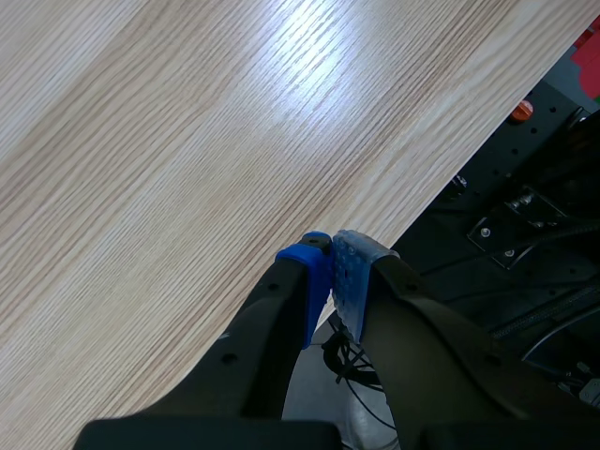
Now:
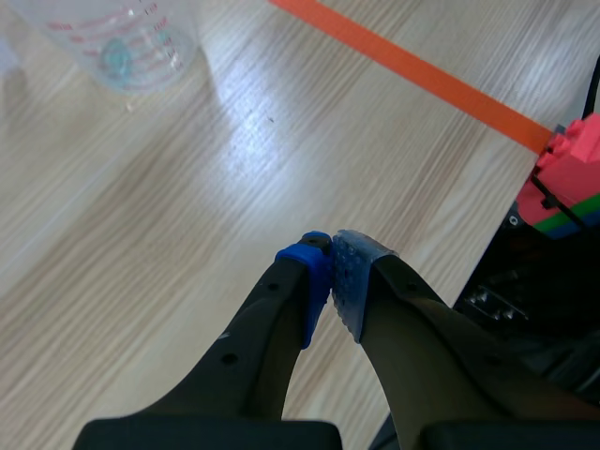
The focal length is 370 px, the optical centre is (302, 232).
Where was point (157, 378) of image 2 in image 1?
[163, 205]
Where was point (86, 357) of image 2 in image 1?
[103, 182]
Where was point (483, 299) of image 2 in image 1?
[526, 202]
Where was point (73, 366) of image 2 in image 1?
[92, 189]
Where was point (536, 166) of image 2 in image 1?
out of view
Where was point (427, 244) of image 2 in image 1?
[451, 93]
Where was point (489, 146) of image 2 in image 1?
out of view
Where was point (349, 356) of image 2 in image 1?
[347, 202]
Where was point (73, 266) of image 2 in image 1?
[93, 100]
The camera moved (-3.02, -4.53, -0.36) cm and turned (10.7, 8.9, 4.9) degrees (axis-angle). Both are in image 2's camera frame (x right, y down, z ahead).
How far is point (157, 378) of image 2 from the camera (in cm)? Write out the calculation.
In image 1: (163, 205)
Lens distortion: small
Without the rotation = (163, 205) rotated by (-10.7, -8.9, -4.9) degrees = (92, 291)
Disparity in y = 291 − 378 = -87 px
Pixels from centre = 291 − 232 = 59 px
Depth = (focal length × move down − pixels from centre × move ahead) ÷ disparity = (370 × (-4.53) − 59 × (-0.36)) ÷ (-87) = (-1676.1 − (-21.24)) ÷ (-87) = -1654.86 ÷ (-87) = 19.0 cm
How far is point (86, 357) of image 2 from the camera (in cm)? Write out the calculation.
In image 1: (103, 182)
Lens distortion: small
Without the rotation = (103, 182) rotated by (-10.7, -8.9, -4.9) degrees = (21, 271)
Disparity in y = 271 − 357 = -86 px
Pixels from centre = 271 − 232 = 39 px
Depth = (focal length × move down − pixels from centre × move ahead) ÷ disparity = (370 × (-4.53) − 39 × (-0.36)) ÷ (-86) = (-1676.1 − (-14.04)) ÷ (-86) = -1662.06 ÷ (-86) = 19.3 cm
